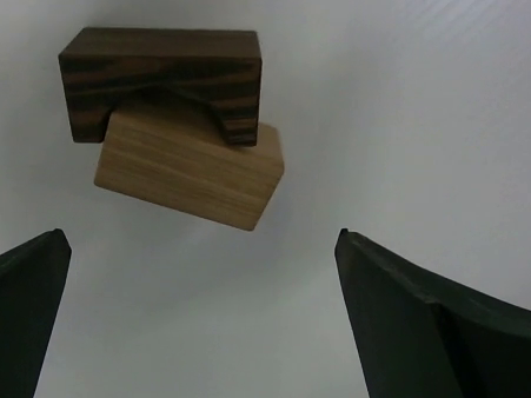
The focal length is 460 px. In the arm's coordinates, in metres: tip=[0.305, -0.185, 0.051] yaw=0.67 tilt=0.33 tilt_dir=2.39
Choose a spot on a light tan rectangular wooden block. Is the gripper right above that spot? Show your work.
Light tan rectangular wooden block: pixel (165, 157)
Spot straight below the gripper: (203, 215)
Error right in the picture ≈ -0.011 m
Error up in the picture ≈ 0.023 m
Picture right, in the arm's axes = (cos(yaw), sin(yaw)) = (cos(0.67), sin(0.67)) = (0.784, 0.621)
Picture up, in the arm's axes = (-sin(yaw), cos(yaw)) = (-0.621, 0.784)
Move = error right · picture right + error up · picture up = -0.011 · (0.784, 0.621) + 0.023 · (-0.621, 0.784) = (-0.023, 0.011) m
New position = tip + move = (0.305, -0.185) + (-0.023, 0.011) = (0.282, -0.174) m
Distance to move = √((-0.023)² + 0.011²) = 0.025 m
Lined up (within 0.02 m)? 0.025 ≥ 0.02, so no
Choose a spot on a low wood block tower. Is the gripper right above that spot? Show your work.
Low wood block tower: pixel (167, 98)
Spot straight below the gripper: (203, 215)
Error right in the picture ≈ -0.012 m
Error up in the picture ≈ 0.038 m
Picture right, in the arm's axes = (cos(yaw), sin(yaw)) = (cos(0.67), sin(0.67)) = (0.784, 0.621)
Picture up, in the arm's axes = (-sin(yaw), cos(yaw)) = (-0.621, 0.784)
Move = error right · picture right + error up · picture up = -0.012 · (0.784, 0.621) + 0.038 · (-0.621, 0.784) = (-0.033, 0.022) m
New position = tip + move = (0.305, -0.185) + (-0.033, 0.022) = (0.272, -0.163) m
Distance to move = √((-0.033)² + 0.022²) = 0.040 m
Lined up (within 0.02 m)? 0.040 ≥ 0.02, so no
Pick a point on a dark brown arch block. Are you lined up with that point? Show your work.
Dark brown arch block: pixel (210, 68)
Spot straight below the gripper: (203, 215)
Error right in the picture ≈ 0.003 m
Error up in the picture ≈ 0.052 m
Picture right, in the arm's axes = (cos(yaw), sin(yaw)) = (cos(0.67), sin(0.67)) = (0.784, 0.621)
Picture up, in the arm's axes = (-sin(yaw), cos(yaw)) = (-0.621, 0.784)
Move = error right · picture right + error up · picture up = 0.003 · (0.784, 0.621) + 0.052 · (-0.621, 0.784) = (-0.030, 0.043) m
New position = tip + move = (0.305, -0.185) + (-0.030, 0.043) = (0.275, -0.142) m
Distance to move = √((-0.030)² + 0.043²) = 0.052 m
Lined up (within 0.02 m)? 0.052 ≥ 0.02, so no
